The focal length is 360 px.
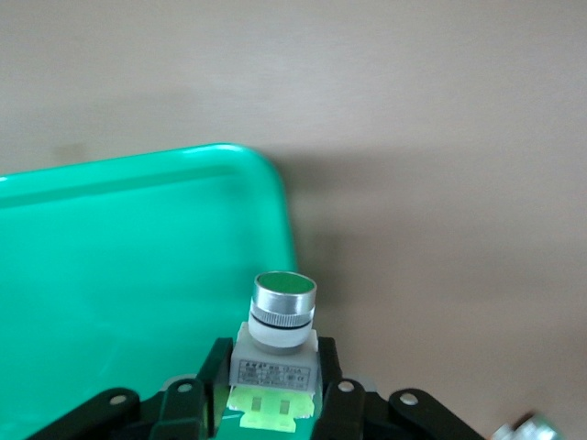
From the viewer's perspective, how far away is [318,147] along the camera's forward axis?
263 mm

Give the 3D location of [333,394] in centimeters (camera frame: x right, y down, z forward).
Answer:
(1.2, 5.5, 11.3)

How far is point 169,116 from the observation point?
257 mm

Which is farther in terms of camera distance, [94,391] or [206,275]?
[94,391]

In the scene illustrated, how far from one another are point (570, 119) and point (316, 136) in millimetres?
187

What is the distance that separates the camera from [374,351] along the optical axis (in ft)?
1.016

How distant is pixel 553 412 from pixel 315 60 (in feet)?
1.228

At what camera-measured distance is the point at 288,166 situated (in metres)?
0.267

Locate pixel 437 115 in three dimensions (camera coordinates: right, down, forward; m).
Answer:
(0.102, -0.079, 0.257)

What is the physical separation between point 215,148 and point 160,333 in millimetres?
170

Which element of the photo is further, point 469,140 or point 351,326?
point 351,326

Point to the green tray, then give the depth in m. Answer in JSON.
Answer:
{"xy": [110, 257], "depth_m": 0.285}

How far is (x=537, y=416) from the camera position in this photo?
328mm

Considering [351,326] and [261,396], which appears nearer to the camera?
[261,396]

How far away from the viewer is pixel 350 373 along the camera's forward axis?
0.315 m

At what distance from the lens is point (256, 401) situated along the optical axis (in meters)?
0.146

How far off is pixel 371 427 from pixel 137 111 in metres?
0.249

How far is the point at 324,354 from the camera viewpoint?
0.143 m
